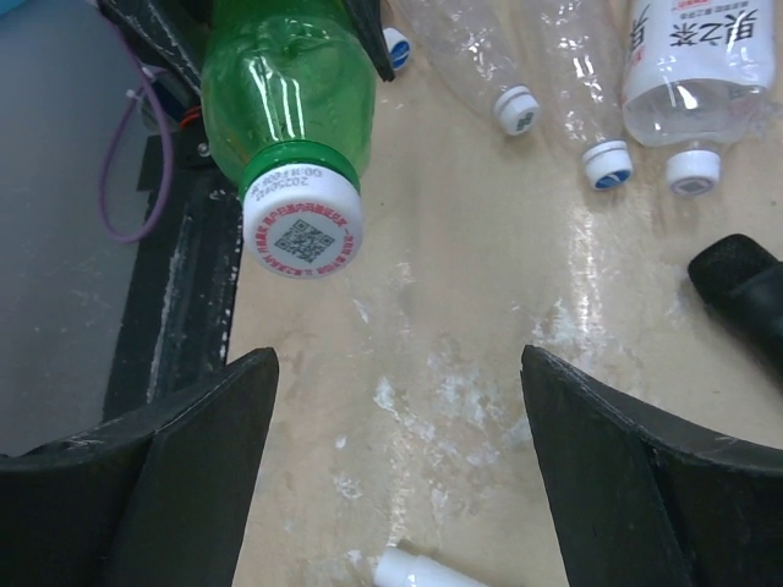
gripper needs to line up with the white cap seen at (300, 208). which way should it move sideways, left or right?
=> Left
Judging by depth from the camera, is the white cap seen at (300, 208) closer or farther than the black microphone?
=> Closer
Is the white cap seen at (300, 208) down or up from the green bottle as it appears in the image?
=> Down
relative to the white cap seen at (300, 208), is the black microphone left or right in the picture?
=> Right
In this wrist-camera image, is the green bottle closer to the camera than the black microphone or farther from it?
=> Closer
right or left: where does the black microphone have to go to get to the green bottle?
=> Left
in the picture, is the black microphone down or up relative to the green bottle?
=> Down
